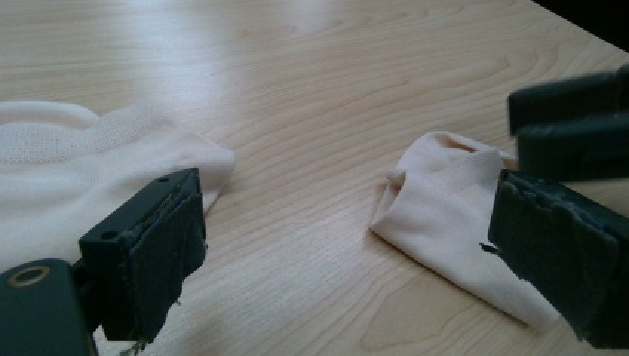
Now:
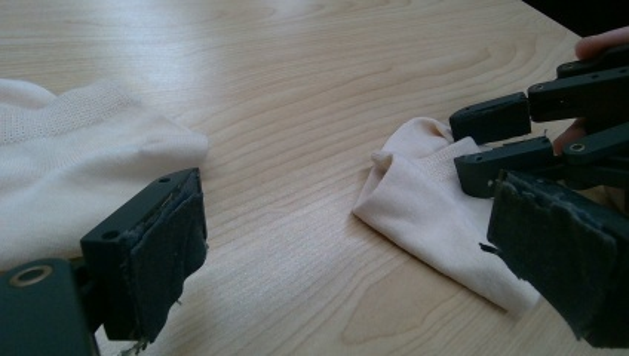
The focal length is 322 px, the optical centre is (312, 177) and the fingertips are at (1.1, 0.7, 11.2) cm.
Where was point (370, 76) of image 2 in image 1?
[388, 89]
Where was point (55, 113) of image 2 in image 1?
[99, 132]
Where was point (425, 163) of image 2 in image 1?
[440, 177]
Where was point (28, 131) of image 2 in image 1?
[77, 149]
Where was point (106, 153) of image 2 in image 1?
[143, 168]
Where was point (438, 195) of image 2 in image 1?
[455, 208]
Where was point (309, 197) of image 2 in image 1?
[329, 208]
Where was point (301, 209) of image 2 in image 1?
[322, 220]
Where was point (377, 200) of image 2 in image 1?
[393, 217]
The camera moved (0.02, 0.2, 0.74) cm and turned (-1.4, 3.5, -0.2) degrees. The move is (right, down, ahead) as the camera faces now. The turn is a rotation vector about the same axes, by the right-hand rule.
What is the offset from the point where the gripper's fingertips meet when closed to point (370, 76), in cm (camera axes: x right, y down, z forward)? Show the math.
In image 1: (388, 89)
Lens distortion: small
Without the rotation = (388, 89) rotated by (1.4, -3.5, 0.2) degrees = (368, 82)
Parallax in y = 82 − 76 = 6 px, too small to triangulate
Depth ≈ 23.1 cm
Right of the camera = (x − centre x) × depth ÷ focal length = (370 − 312) × 23.1 ÷ 322 = 4.2 cm
Down from the camera = (y − centre y) × depth ÷ focal length = (76 − 177) × 23.1 ÷ 322 = -7.2 cm
Offset = (right, down, depth) − fingertips = (4.2, -7.2, 23.1) − (1.1, 0.7, 11.2) = (3.1, -7.9, 11.9) cm
Between the fingers? no
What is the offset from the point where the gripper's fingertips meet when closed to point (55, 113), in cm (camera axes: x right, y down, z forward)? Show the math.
In image 1: (99, 132)
Lens distortion: small
Without the rotation = (99, 132) rotated by (1.4, -3.5, 0.2) degrees = (69, 121)
Parallax in x = 69 − 55 = 14 px
Pixels from centre = 69 − 312 = -243 px
Depth = (focal length × move right − pixels from centre × move ahead) ÷ parallax = (322 × 0.02 − (-243) × 0.74) ÷ 14 = (6.44 − (-179.82)) ÷ 14 = 186.26 ÷ 14 = 13.3 cm
Right of the camera ≈ -10.8 cm
Down from the camera ≈ -2.7 cm
Offset = (right, down, depth) − fingertips = (-10.8, -2.7, 13.3) − (1.1, 0.7, 11.2) = (-11.9, -3.4, 2.1) cm
Between the fingers? no
